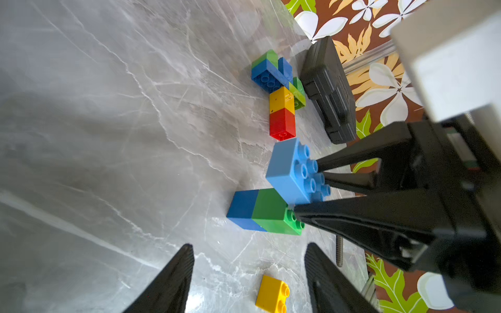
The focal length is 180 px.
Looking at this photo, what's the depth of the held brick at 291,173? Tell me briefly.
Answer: Estimated at 11.1 cm.
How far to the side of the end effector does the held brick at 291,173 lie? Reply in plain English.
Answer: 2.7 cm right to line up with the held brick at 291,173.
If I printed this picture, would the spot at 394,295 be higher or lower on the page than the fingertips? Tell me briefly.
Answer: The spot at 394,295 is lower in the picture.
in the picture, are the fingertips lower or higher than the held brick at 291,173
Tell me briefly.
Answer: The fingertips are lower in the picture.
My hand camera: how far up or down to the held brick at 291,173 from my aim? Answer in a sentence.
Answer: You need 2.8 cm up.
